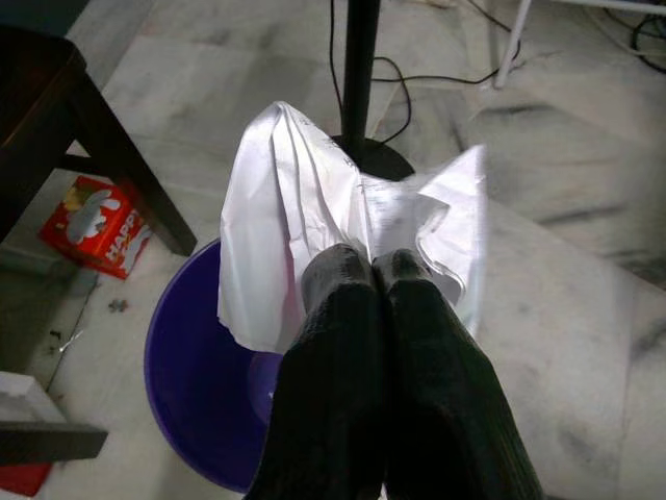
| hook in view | no |
| camera depth of point <439, 145> (metres) | 0.886 |
| red carton position in the image | <99, 223> |
